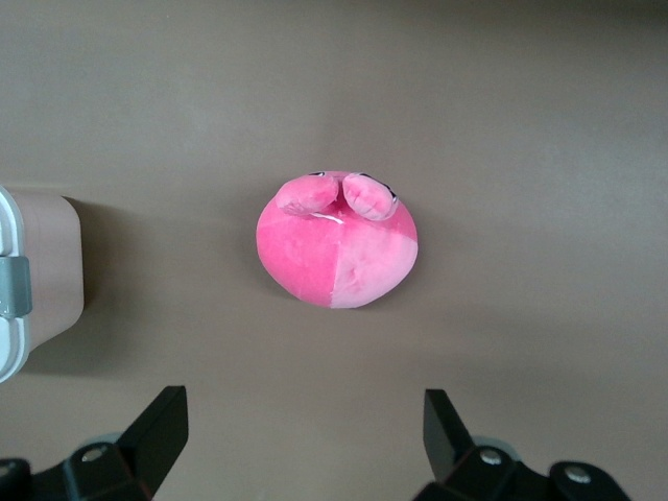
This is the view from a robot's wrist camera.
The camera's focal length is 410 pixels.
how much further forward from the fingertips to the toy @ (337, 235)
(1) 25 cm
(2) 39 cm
(1) 25 cm
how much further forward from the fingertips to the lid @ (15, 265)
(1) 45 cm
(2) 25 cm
(2) 25 cm
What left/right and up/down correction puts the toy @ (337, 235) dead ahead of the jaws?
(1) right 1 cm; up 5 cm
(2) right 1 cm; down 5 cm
(1) right 1 cm; up 5 cm
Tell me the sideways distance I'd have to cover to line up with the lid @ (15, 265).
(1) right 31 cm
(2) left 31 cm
(2) left 31 cm
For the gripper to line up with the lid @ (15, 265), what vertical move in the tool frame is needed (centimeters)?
Up 2 cm.
